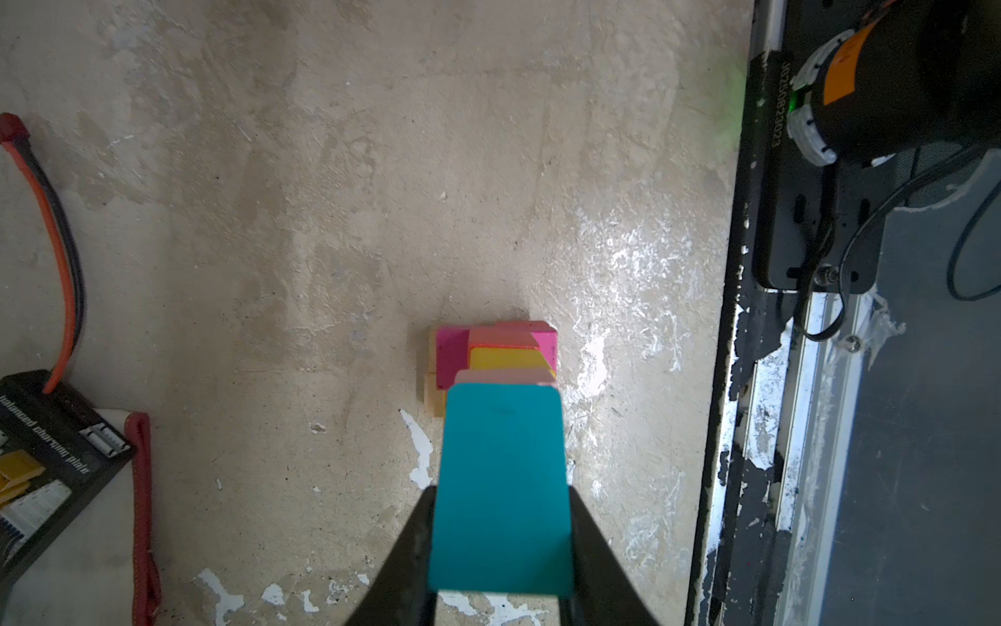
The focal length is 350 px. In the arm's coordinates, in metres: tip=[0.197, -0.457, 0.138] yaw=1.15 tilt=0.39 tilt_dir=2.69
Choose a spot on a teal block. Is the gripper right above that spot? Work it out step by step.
Teal block: at (502, 503)
Going straight down, the gripper lands at: (495, 511)
Offset right in the picture: about 0.002 m
Offset up in the picture: about 0.013 m
Picture right, in the arm's axes = (cos(yaw), sin(yaw)) = (cos(1.15), sin(1.15)) = (0.408, 0.913)
Picture up, in the arm's axes = (-sin(yaw), cos(yaw)) = (-0.913, 0.408)
Move = offset right * picture right + offset up * picture up = 0.002 * (0.408, 0.913) + 0.013 * (-0.913, 0.408) = (-0.011, 0.007) m
New position = tip + move = (0.197, -0.457) + (-0.011, 0.007) = (0.186, -0.450) m
Length of the move = sqrt((-0.011)^2 + 0.007^2) = 0.013 m
Lined up (within 0.02 m)? 0.013 < 0.02, so yes
